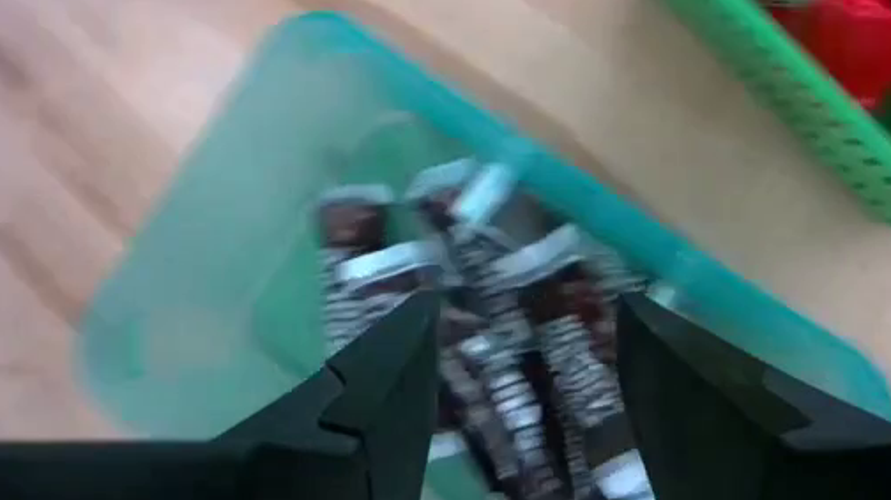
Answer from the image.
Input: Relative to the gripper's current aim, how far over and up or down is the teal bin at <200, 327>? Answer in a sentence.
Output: Move 12.5 cm left and 6.2 cm down.
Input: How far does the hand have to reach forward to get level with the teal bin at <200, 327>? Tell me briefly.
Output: About 10.3 cm along the axis.
